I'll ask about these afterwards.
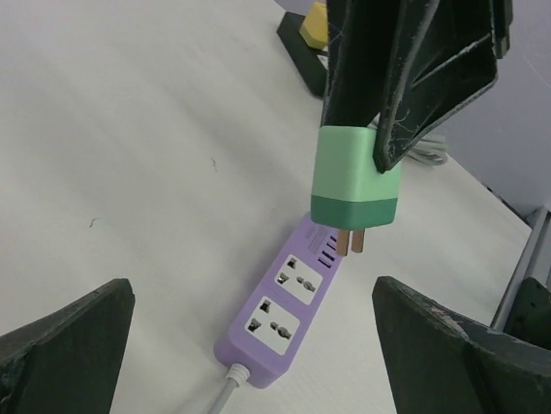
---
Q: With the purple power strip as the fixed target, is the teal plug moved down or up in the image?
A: down
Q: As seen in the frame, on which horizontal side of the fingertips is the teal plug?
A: right
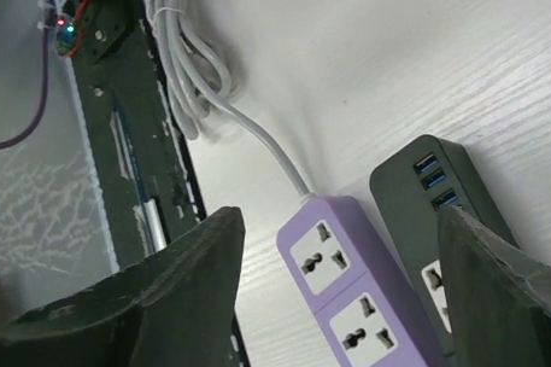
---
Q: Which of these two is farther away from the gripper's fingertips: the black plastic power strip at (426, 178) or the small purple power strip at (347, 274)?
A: small purple power strip
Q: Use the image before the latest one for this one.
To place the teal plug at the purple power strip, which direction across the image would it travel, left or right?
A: left
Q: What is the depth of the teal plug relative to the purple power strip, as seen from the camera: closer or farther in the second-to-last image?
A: closer
